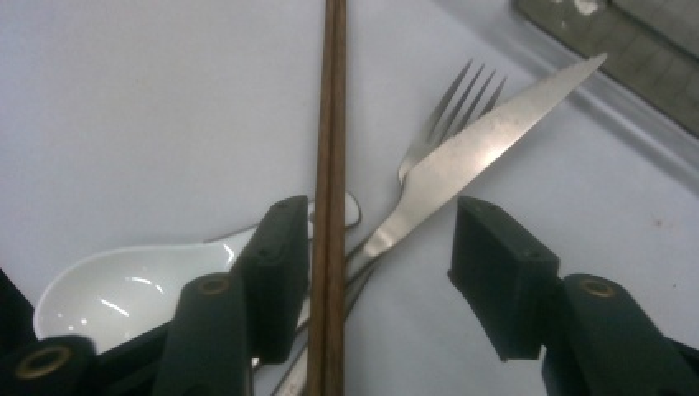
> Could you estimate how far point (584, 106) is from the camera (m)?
Approximately 0.170 meters.
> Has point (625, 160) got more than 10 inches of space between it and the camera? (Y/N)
N.
